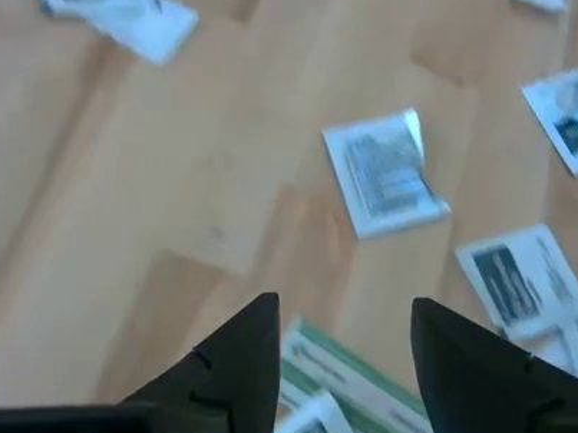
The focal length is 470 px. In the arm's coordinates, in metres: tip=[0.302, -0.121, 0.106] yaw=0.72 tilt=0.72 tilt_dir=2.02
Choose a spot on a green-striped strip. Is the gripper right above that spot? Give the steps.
Green-striped strip: pixel (370, 426)
Spot straight below the gripper: (283, 352)
Gap right in the picture ~ 0.037 m
Gap up in the picture ~ -0.030 m
Picture right, in the arm's axes = (cos(yaw), sin(yaw)) = (cos(0.72), sin(0.72)) = (0.752, 0.659)
Picture up, in the arm's axes = (-sin(yaw), cos(yaw)) = (-0.659, 0.752)
Move = gap right * picture right + gap up * picture up = 0.037 * (0.752, 0.659) + (-0.030) * (-0.659, 0.752) = (0.048, 0.002) m
Target = tip + move = (0.302, -0.121) + (0.048, 0.002) = (0.350, -0.119) m
Length of the move = sqrt(0.048**2 + 0.002**2) = 0.048 m
Lined up (within 0.02 m)? 0.048 >= 0.02, so no
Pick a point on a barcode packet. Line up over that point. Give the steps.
Barcode packet: pixel (393, 202)
Spot straight below the gripper: (283, 352)
Gap right in the picture ~ 0.051 m
Gap up in the picture ~ 0.071 m
Picture right, in the arm's axes = (cos(yaw), sin(yaw)) = (cos(0.72), sin(0.72)) = (0.752, 0.659)
Picture up, in the arm's axes = (-sin(yaw), cos(yaw)) = (-0.659, 0.752)
Move = gap right * picture right + gap up * picture up = 0.051 * (0.752, 0.659) + 0.071 * (-0.659, 0.752) = (-0.008, 0.087) m
Target = tip + move = (0.302, -0.121) + (-0.008, 0.087) = (0.294, -0.034) m
Length of the move = sqrt((-0.008)**2 + 0.087**2) = 0.087 m
Lined up before moving (within 0.02 m)? 0.087 >= 0.02, so no
